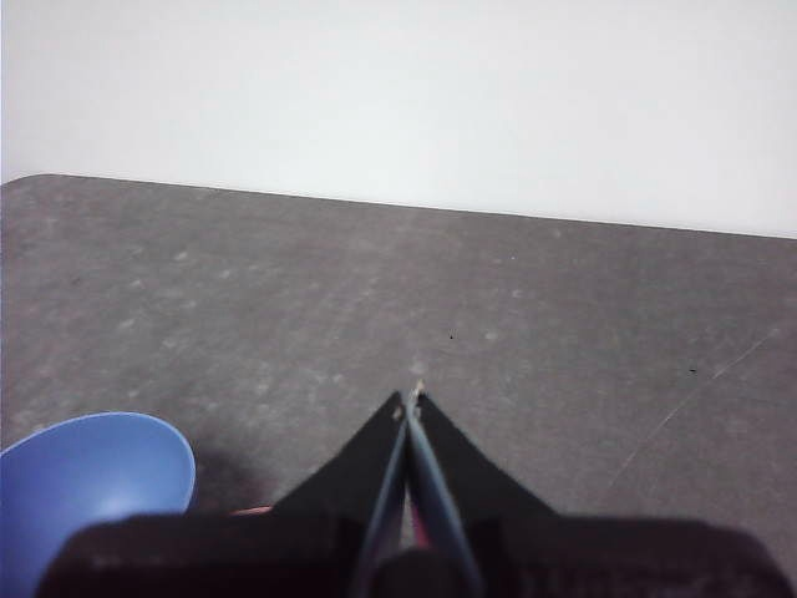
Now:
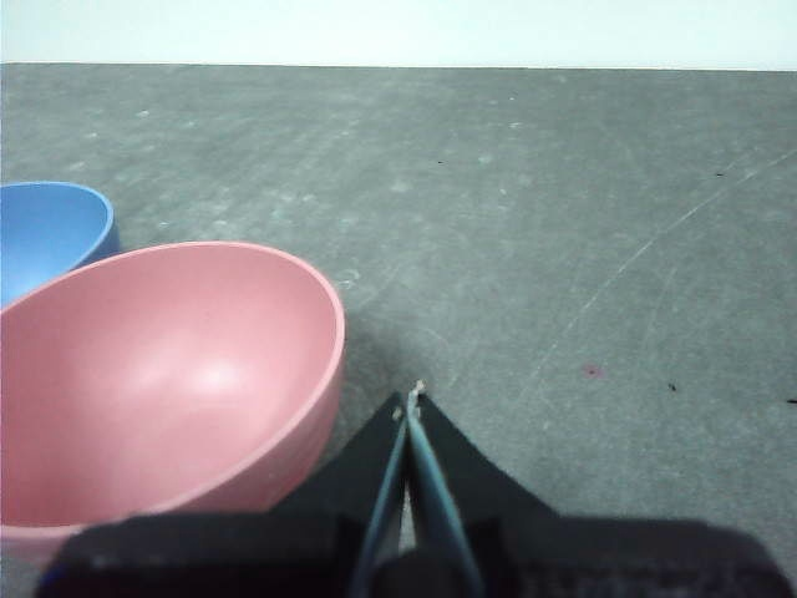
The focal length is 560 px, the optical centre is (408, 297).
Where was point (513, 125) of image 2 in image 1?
[515, 293]
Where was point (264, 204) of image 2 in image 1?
[300, 385]
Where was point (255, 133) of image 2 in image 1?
[286, 290]
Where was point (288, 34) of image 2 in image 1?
[311, 171]
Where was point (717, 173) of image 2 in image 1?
[691, 369]
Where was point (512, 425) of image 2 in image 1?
out of view
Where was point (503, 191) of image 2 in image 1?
[508, 379]
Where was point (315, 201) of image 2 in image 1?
[345, 382]
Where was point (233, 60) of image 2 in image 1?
[259, 188]
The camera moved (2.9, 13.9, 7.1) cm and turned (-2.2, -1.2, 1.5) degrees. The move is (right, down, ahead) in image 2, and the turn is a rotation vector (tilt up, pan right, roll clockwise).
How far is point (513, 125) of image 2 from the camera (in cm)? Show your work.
Match in image 1: (515, 293)
Lens distortion: small
Corrected for the turn = (515, 293) rotated by (2.2, 1.2, -1.5) degrees = (527, 268)
Parallax in y = 268 - 125 = 143 px
Pixels from centre = 268 - 297 = -29 px
Depth = (focal length × move down - pixels from centre × move ahead) / parallax = (560 × 13.9 - (-29) × 7.1) / 143 = (7784 - (-205.9)) / 143 = 7989.9 / 143 = 55.9 cm
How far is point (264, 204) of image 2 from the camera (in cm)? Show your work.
Match in image 1: (300, 385)
Lens distortion: small
Corrected for the turn = (300, 385) rotated by (2.2, 1.2, -1.5) degrees = (315, 365)
Parallax in y = 365 - 204 = 161 px
Pixels from centre = 365 - 297 = 68 px
Depth = (focal length × move down - pixels from centre × move ahead) / parallax = (560 × 13.9 - 68 × 7.1) / 161 = (7784 - 482.8) / 161 = 7301.2 / 161 = 45.3 cm
